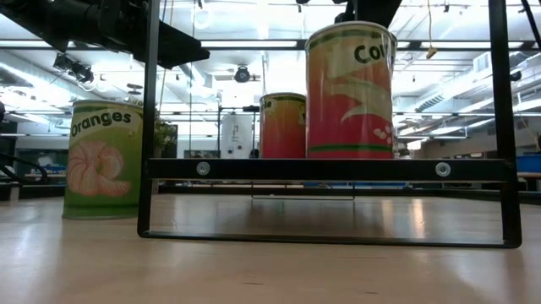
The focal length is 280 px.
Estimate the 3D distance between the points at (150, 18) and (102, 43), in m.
0.088
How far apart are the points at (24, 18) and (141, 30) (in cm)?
17.8
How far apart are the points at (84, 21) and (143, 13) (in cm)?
9.9
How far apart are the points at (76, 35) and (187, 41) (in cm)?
16.0
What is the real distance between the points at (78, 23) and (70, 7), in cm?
2.3
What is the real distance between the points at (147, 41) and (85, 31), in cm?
9.9
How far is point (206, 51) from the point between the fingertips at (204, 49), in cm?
2.5
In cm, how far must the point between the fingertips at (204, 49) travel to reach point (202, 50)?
2.7
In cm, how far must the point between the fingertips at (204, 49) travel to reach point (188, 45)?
3.5
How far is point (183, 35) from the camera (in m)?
0.364
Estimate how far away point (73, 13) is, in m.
0.367
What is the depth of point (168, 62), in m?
0.431
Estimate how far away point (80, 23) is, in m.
0.370
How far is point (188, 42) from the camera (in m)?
0.366
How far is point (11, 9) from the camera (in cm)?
36.2
